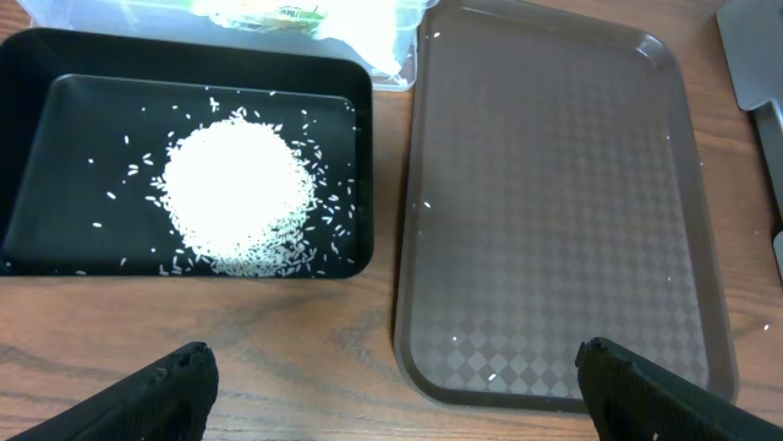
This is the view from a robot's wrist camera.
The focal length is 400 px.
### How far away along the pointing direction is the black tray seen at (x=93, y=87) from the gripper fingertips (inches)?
10.6 inches

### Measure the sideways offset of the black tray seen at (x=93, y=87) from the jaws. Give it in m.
Left 0.250 meters

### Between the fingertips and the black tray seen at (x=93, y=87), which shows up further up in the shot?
The black tray seen at (x=93, y=87)

